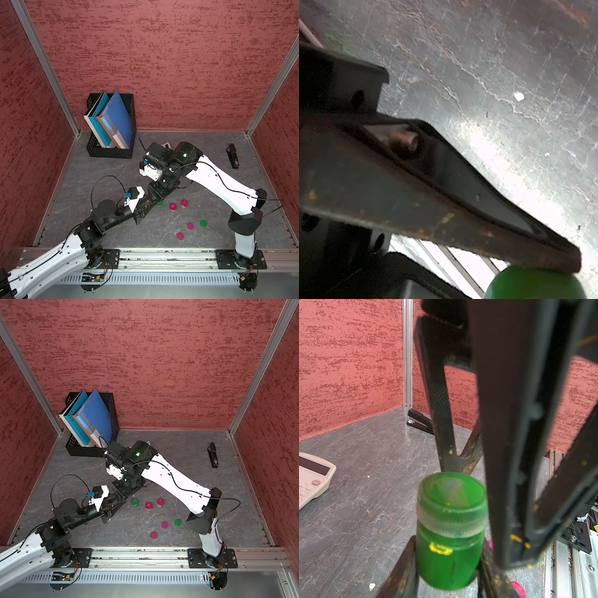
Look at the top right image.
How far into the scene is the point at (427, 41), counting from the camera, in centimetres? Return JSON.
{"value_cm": 36}
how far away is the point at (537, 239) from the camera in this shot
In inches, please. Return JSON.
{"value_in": 4}
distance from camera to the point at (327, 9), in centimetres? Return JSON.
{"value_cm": 40}
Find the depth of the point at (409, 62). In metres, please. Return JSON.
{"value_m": 0.37}
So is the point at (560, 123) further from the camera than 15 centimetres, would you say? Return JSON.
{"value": true}
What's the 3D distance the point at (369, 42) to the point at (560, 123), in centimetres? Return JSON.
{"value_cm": 19}
